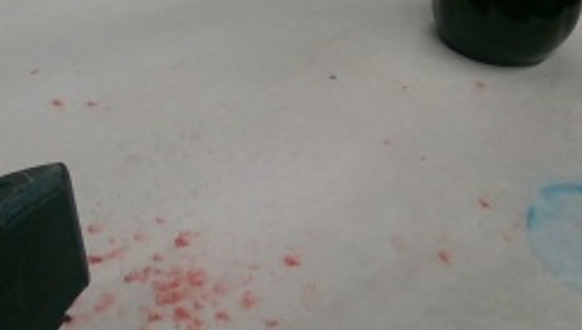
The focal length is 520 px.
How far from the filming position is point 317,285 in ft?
0.588

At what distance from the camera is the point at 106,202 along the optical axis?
0.199 meters

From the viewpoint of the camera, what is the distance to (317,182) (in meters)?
0.214

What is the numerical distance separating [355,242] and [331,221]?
0.043 ft

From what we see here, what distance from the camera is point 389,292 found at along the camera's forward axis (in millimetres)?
179

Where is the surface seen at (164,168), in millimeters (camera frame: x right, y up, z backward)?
(-51, -2, -214)

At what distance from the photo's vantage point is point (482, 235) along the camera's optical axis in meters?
0.199

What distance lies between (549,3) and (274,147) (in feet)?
0.506

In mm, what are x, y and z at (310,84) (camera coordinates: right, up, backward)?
(10, 39, -260)

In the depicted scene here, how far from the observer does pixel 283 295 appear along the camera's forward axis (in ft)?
0.576

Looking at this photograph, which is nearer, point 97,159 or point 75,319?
point 75,319

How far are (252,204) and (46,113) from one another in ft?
0.335

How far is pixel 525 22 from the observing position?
0.261 metres

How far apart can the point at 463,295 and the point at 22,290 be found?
149mm

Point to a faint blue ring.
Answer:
(568, 233)

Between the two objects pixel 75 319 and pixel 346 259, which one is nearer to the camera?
pixel 75 319

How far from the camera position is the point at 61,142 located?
220 mm
